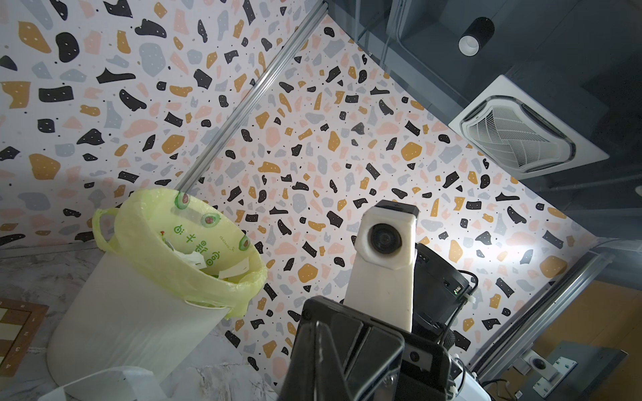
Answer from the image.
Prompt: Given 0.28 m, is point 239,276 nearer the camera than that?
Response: nope

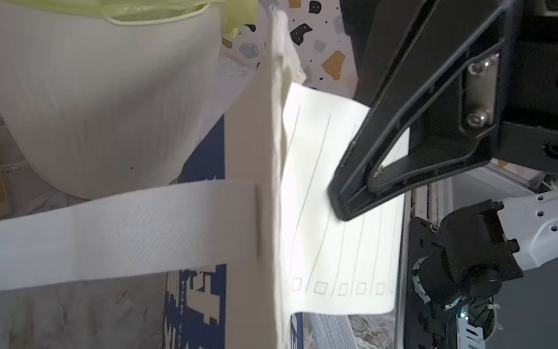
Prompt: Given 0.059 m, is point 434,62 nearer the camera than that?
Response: nope

